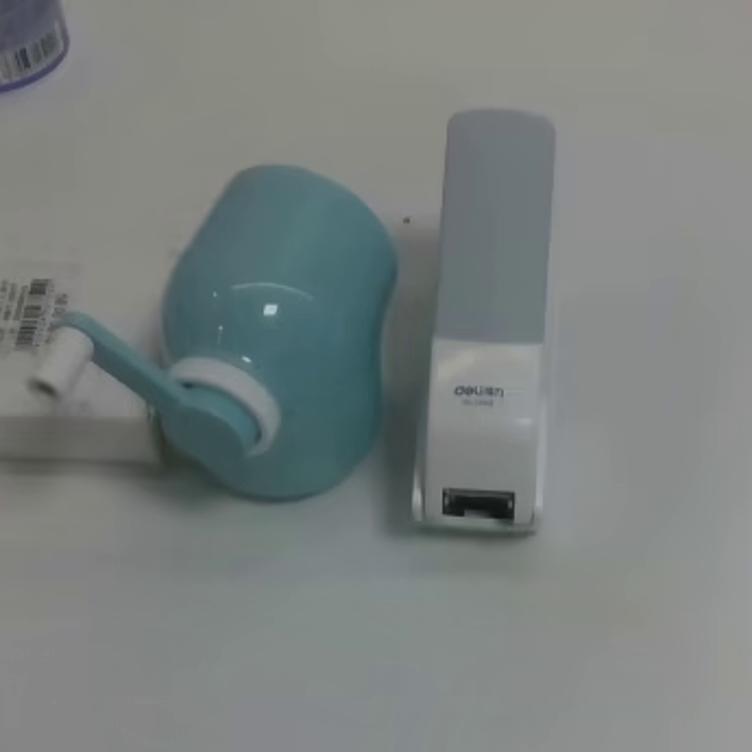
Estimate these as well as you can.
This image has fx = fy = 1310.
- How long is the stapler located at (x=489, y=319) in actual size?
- roughly 14.3 cm
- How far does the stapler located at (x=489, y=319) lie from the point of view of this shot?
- roughly 40.8 cm
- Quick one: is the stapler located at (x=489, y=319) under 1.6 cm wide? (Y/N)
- N
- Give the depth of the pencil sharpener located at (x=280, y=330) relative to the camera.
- roughly 38.7 cm
